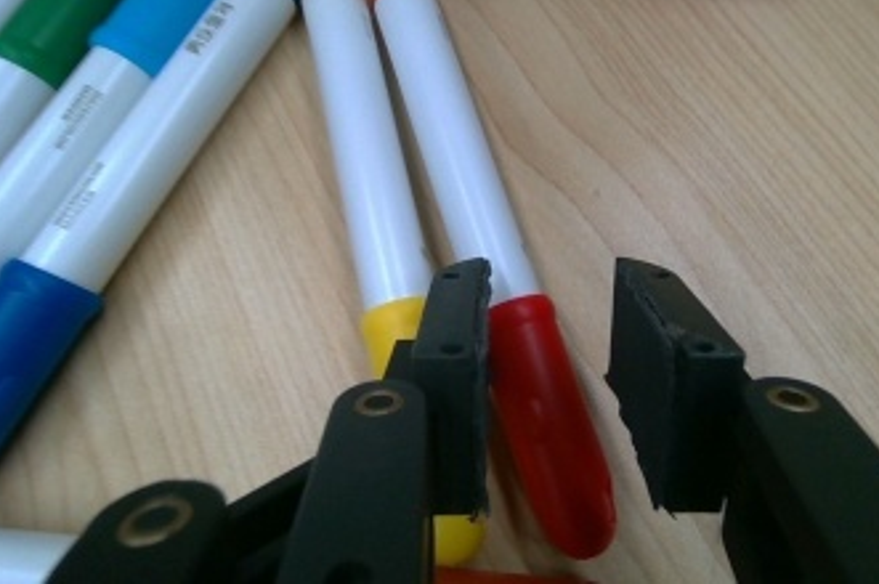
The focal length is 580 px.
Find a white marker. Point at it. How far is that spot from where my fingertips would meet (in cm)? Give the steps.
Where the fingertips would meet: pixel (546, 299), depth ≈ 11.2 cm
White marker: pixel (136, 41), depth ≈ 12.6 cm
Forward = object depth - fingertip depth = 12.6 - 11.2 = 1.4 cm
Right of the fingertips ≈ -8.9 cm
Down from the fingertips ≈ -5.6 cm
Total distance = √(forward² + right² + down²) = √(1.4² + (-8.9)² + (-5.6)²) = 10.6 cm
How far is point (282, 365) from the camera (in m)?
0.121
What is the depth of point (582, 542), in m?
0.104
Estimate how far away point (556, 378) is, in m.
0.107
